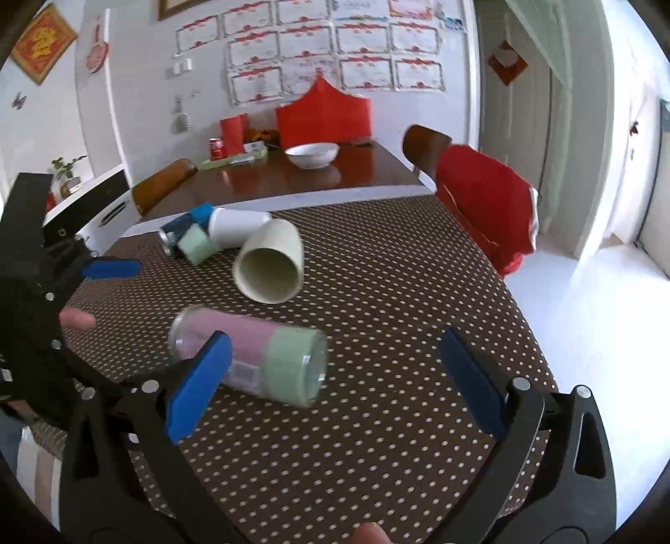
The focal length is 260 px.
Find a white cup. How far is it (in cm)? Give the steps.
Pixel: (239, 226)
Opposite edges: (237, 247), (241, 210)
Apparent span = √((241 − 237)² + (247 − 210)²) = 37 px
Actual span ≈ 6.0 cm
Distance = focal length × actual span / apparent span = 260 × 6.0 / 37 = 42.2 cm
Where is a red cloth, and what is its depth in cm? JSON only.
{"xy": [486, 205], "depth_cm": 51.9}
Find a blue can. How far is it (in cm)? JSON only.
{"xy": [180, 230], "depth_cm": 40.0}
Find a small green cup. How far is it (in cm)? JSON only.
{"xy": [197, 247], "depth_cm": 37.0}
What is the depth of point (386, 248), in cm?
39.0
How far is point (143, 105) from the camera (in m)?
1.000
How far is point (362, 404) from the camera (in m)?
0.200
